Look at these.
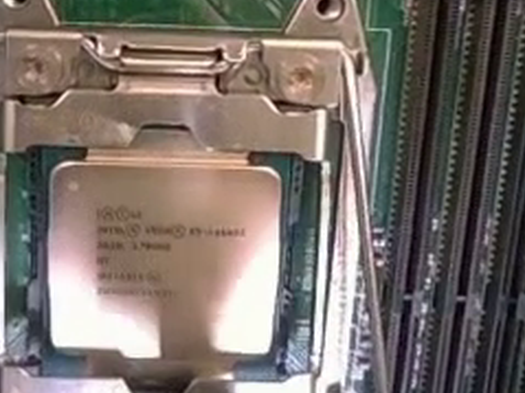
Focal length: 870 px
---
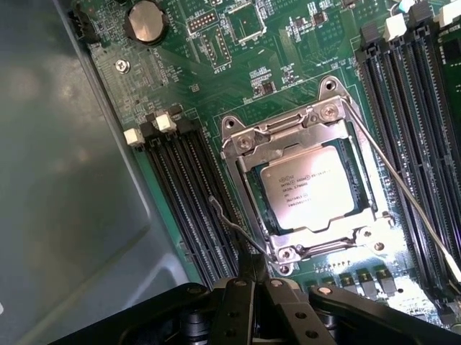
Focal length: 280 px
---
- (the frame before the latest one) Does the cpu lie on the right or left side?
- Left
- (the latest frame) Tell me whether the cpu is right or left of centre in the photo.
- Right
